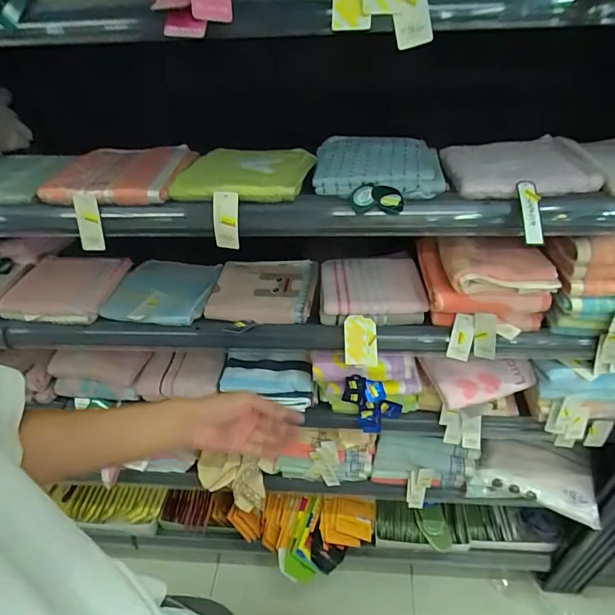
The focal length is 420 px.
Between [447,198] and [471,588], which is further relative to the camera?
[471,588]

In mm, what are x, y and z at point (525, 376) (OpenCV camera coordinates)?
(415, 131, 775)

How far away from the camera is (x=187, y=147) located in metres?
0.697

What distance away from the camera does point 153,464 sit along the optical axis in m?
1.141

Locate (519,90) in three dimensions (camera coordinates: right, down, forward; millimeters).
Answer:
(329, -336, 634)

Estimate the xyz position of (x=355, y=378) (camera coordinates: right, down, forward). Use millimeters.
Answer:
(89, 133, 770)

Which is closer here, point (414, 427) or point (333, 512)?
point (414, 427)

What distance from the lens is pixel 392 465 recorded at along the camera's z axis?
41.11 inches

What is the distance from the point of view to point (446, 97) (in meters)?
0.700

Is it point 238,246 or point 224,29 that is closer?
point 224,29

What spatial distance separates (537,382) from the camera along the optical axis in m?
0.758

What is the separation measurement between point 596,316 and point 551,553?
0.922 m

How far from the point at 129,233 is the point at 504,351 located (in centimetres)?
64.4

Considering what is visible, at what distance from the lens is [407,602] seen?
1269mm

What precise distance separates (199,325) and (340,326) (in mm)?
256

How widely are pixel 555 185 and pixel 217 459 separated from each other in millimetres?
993

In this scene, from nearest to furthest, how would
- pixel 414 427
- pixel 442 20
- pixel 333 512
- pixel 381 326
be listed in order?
1. pixel 442 20
2. pixel 381 326
3. pixel 414 427
4. pixel 333 512

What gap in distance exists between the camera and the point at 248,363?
899mm

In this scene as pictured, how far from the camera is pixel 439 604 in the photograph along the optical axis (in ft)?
4.264

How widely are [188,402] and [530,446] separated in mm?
920

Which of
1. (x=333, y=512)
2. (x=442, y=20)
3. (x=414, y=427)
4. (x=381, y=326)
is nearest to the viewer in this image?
(x=442, y=20)

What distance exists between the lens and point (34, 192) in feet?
2.036

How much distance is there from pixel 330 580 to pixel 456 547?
44.4 centimetres
